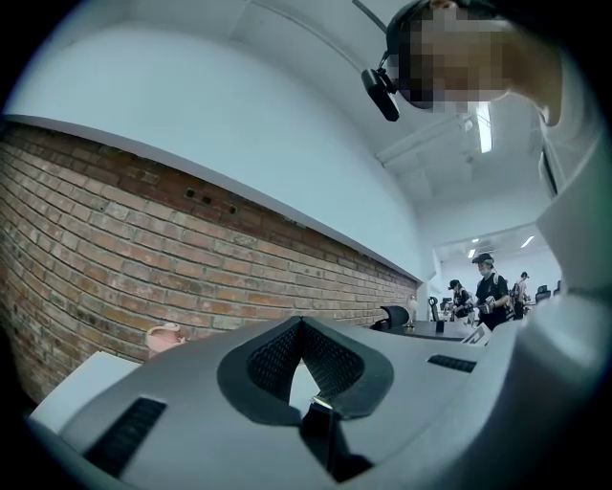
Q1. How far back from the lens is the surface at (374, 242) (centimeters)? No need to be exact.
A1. 110

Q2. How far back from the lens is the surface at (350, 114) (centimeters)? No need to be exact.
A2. 149

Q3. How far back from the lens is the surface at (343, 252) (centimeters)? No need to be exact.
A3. 104

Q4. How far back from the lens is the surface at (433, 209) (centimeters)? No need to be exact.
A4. 248

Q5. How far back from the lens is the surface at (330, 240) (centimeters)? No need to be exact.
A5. 97

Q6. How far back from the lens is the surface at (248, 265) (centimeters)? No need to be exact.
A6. 61

